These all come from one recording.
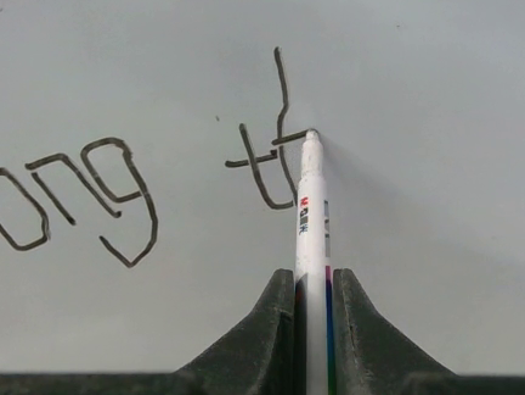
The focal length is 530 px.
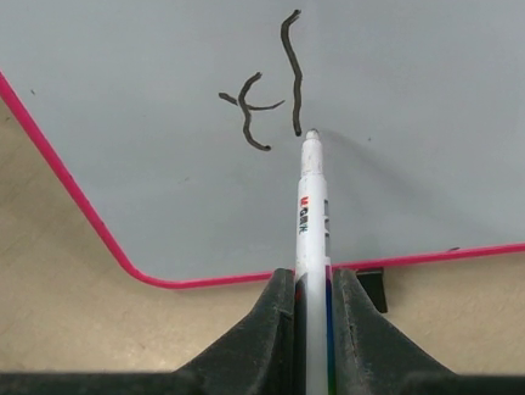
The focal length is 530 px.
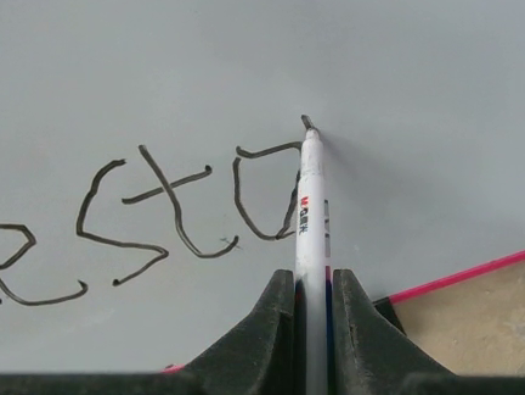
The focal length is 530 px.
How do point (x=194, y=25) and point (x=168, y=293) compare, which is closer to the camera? point (x=194, y=25)
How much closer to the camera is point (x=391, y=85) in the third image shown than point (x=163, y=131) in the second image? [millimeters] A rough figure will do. 47 mm
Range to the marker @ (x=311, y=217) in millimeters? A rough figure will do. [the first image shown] 161 mm
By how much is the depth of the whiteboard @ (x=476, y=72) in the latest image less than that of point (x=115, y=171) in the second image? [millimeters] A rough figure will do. 69 mm
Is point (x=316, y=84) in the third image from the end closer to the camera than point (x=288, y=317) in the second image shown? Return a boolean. false
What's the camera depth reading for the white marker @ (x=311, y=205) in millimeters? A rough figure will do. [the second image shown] 167 mm
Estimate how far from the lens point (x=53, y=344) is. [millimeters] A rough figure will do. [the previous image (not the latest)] 321 mm
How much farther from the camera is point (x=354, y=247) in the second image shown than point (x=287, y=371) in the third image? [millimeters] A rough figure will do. 179 mm
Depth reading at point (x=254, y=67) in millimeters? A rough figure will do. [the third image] 167 mm
